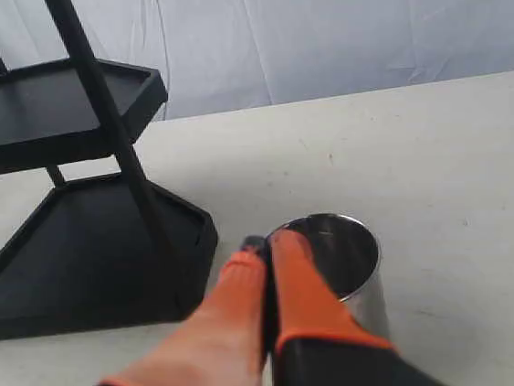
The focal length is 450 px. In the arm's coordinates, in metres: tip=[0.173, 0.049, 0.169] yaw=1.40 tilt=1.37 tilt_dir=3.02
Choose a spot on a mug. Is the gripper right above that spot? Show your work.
Mug: at (352, 259)
Where the gripper would land: below the picture
Gap right in the picture ≈ 0.020 m
Gap up in the picture ≈ 0.139 m
Picture right, in the arm's axes = (cos(yaw), sin(yaw)) = (cos(1.40), sin(1.40)) = (0.170, 0.985)
Picture up, in the arm's axes = (-sin(yaw), cos(yaw)) = (-0.985, 0.170)
Move = gap right × picture right + gap up × picture up = 0.020 × (0.170, 0.985) + 0.139 × (-0.985, 0.170) = (-0.134, 0.043) m
Goal = tip + move = (0.173, 0.049) + (-0.134, 0.043) = (0.039, 0.092) m
Distance to move = √((-0.134)² + 0.043²) = 0.141 m
Lined up (within 0.02 m)? 0.141 ≥ 0.02, so no
